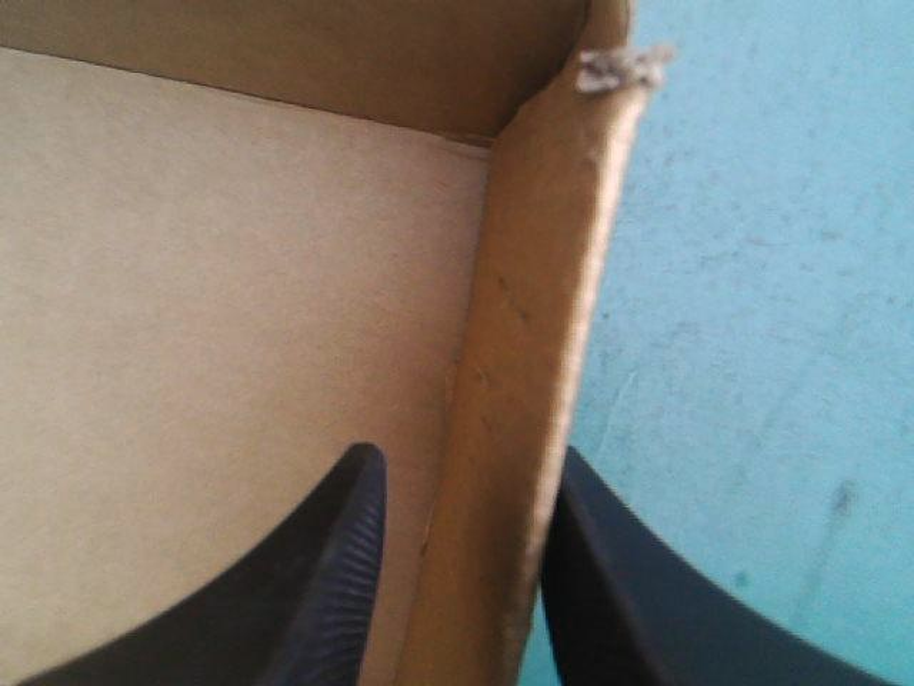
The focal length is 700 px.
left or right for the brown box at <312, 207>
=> Left.
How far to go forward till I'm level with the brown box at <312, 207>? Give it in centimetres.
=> 7.2 centimetres.
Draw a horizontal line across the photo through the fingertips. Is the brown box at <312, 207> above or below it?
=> Above.
